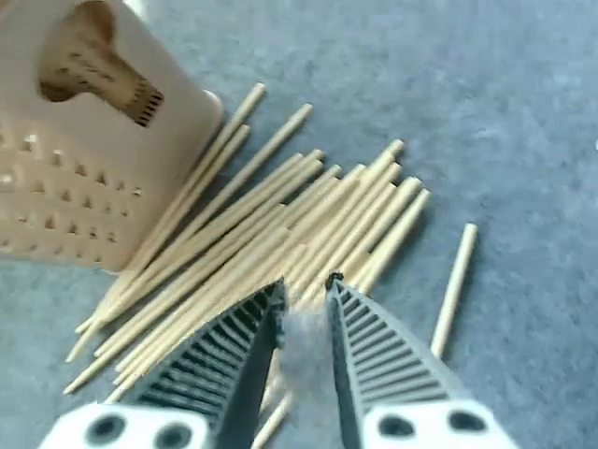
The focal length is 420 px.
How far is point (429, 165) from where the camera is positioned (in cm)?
24.6

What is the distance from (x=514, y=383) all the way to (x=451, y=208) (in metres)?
0.094

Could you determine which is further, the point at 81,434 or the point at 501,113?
the point at 501,113

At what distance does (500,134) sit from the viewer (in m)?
0.238

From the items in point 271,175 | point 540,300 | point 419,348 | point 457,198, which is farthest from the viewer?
point 271,175

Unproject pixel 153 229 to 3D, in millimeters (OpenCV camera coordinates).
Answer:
(-99, 3, 288)

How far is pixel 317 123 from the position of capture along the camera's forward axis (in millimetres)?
274

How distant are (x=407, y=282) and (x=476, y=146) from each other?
0.286ft

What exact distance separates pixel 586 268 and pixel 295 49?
220 mm

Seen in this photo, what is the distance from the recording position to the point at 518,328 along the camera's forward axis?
8.46 inches

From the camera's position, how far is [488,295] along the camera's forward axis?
0.222 m

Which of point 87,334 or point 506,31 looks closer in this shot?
point 506,31

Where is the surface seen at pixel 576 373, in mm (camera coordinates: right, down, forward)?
(134, 72, 203)

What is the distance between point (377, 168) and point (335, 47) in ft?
0.306

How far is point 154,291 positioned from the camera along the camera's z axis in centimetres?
28.3

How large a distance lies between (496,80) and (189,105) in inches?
7.30

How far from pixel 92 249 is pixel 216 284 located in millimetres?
76

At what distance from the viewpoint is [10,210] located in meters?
0.196

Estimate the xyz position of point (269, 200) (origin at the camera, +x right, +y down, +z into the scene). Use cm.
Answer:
(-1.9, -1.5, 26.8)

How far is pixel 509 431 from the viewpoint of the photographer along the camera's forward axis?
0.680 ft

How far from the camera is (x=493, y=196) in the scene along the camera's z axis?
0.760 feet

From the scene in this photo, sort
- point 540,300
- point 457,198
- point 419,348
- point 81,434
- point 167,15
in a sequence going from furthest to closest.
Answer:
point 167,15
point 457,198
point 540,300
point 419,348
point 81,434

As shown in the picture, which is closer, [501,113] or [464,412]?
[464,412]
